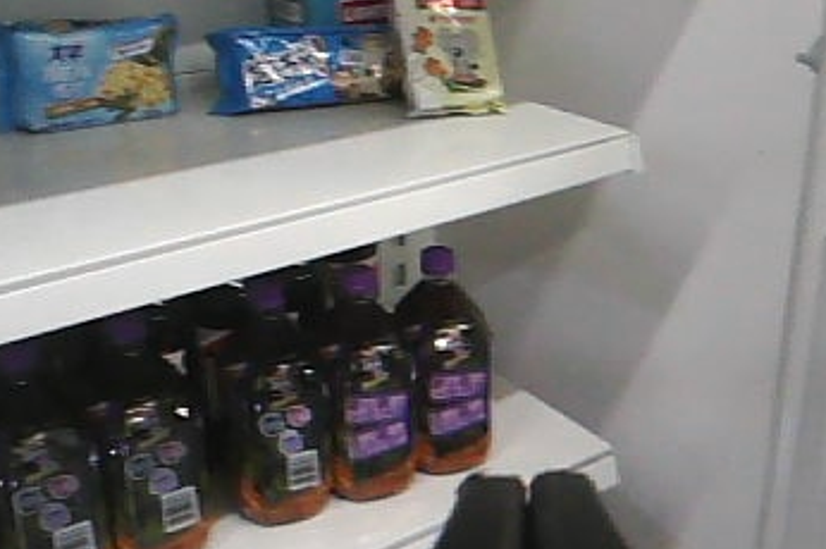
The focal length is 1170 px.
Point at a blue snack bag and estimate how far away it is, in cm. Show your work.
Pixel: (60, 75)
Edge pixels: (78, 23), (82, 126)
Span in pixels = √((82 - 78)² + (126 - 23)²) = 103 px
Physical span ≈ 8.6 cm
Distance = focal length × physical span / span in pixels = 1170 × 8.6 / 103 = 97.7 cm
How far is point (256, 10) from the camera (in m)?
1.14
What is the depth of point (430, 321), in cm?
100.6
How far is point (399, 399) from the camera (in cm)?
99.0
